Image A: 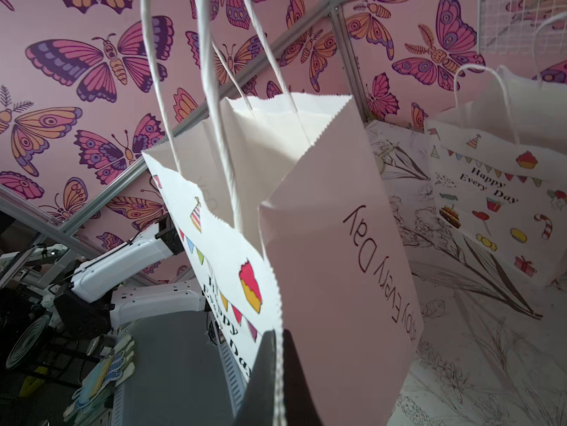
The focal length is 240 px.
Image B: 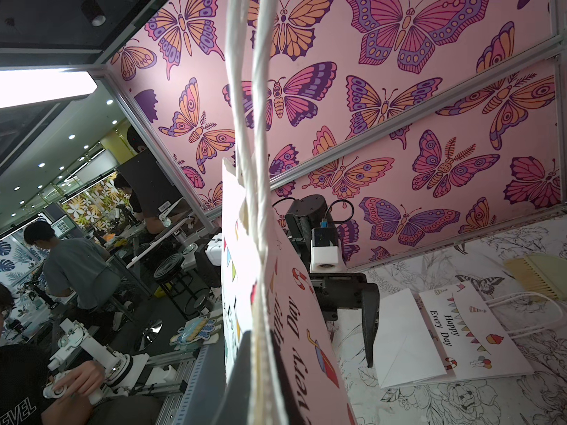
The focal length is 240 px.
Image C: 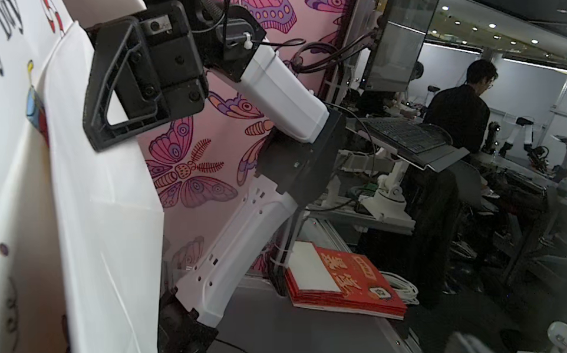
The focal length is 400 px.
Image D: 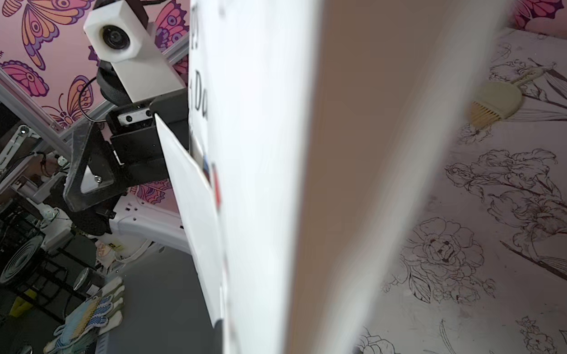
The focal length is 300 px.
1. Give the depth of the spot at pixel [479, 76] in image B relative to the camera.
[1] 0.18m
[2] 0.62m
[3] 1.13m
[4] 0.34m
2
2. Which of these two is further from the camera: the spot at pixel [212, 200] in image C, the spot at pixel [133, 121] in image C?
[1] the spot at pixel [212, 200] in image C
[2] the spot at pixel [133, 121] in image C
1
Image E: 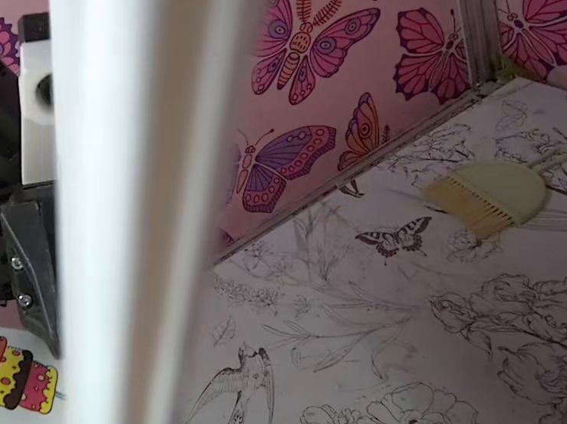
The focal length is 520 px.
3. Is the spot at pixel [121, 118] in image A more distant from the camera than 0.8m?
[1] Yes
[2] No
2
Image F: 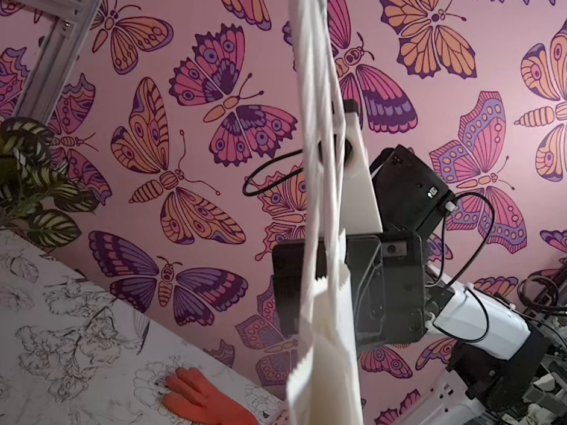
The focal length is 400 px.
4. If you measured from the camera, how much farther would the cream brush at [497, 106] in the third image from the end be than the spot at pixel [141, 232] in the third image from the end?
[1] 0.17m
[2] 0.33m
1
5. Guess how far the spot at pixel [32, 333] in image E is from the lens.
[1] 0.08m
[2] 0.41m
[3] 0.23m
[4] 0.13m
3
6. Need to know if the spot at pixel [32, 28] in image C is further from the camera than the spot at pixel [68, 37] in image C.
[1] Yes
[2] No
2
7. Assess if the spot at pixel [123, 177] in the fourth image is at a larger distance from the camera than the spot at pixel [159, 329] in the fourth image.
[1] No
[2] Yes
1
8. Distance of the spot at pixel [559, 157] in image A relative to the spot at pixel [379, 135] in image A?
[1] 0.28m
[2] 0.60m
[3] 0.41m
2
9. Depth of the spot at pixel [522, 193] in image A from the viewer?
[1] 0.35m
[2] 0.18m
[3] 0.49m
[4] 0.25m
1
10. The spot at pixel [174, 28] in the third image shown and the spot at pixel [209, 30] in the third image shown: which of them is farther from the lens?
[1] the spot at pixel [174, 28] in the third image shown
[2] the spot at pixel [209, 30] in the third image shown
2
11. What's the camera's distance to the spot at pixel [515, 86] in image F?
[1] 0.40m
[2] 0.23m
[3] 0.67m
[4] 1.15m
3
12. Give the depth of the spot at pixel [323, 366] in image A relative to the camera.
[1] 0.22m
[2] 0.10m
2
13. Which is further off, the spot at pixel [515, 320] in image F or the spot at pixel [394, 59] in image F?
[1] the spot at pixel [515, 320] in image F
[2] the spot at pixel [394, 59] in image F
2
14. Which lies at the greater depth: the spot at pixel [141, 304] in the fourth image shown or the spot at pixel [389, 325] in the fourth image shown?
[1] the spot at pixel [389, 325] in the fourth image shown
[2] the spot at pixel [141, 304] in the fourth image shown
2
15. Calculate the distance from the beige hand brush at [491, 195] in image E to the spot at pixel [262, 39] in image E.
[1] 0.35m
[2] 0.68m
1
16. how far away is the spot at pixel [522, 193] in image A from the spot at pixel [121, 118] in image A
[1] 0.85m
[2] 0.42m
1
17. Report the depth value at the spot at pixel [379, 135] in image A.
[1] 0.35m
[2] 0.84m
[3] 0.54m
2
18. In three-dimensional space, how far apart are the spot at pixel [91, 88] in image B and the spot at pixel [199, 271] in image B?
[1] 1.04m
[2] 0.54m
2
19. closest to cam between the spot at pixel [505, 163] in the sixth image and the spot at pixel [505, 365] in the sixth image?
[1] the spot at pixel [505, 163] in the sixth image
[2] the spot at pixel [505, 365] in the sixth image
2
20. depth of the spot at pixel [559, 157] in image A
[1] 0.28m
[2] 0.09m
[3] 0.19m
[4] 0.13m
1
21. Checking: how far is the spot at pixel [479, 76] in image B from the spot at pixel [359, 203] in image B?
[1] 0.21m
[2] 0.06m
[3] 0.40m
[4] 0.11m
3
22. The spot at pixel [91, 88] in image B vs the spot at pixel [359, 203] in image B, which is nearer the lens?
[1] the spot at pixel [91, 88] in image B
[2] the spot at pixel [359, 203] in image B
1
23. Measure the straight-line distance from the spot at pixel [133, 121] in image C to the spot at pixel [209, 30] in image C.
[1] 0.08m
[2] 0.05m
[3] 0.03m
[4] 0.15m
4
